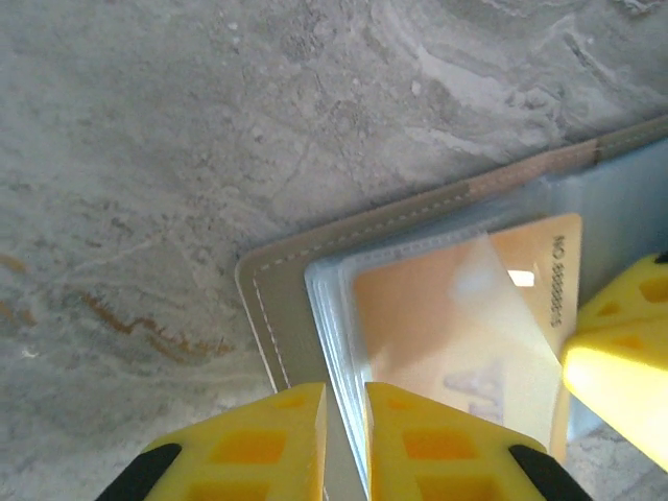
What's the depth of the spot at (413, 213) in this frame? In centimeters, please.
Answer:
10.1 cm.
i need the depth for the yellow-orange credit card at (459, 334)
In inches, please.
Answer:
3.9 in.
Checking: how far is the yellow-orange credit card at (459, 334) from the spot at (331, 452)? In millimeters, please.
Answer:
51 mm.
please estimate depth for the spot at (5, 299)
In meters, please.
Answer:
0.076 m.
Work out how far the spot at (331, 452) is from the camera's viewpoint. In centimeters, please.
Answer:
11.6 cm.
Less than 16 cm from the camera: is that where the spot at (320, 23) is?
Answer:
Yes.
